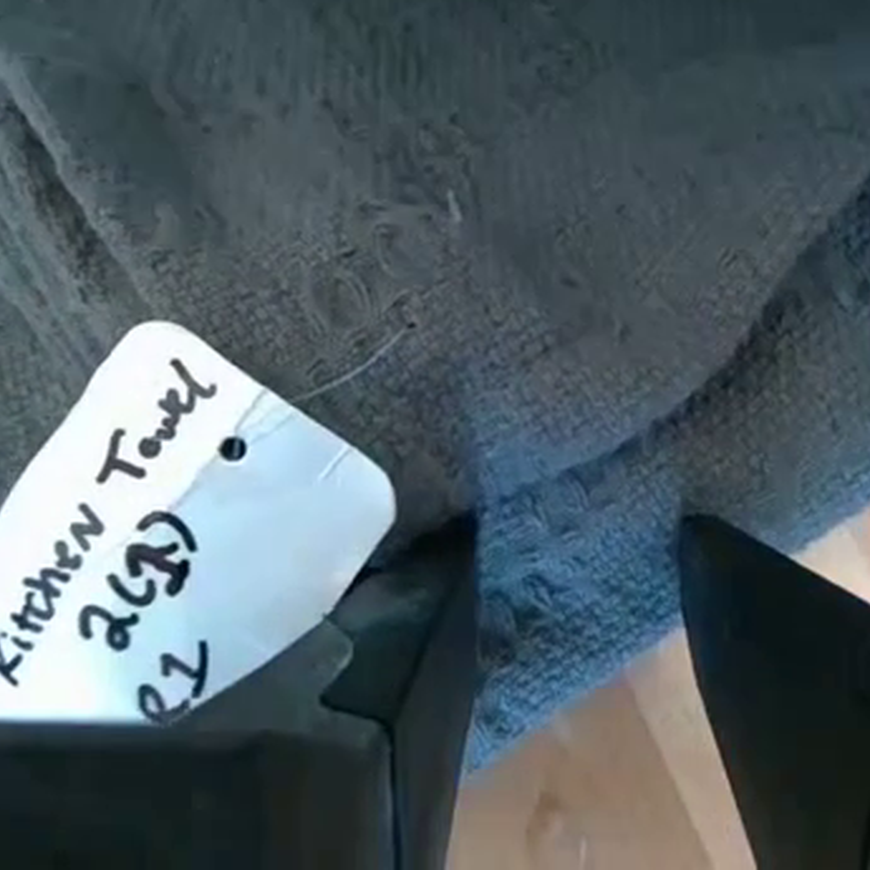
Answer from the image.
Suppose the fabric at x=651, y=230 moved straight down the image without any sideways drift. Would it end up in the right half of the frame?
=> yes
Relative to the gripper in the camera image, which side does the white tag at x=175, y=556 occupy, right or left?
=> left
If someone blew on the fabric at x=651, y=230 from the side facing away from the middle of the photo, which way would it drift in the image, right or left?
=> left
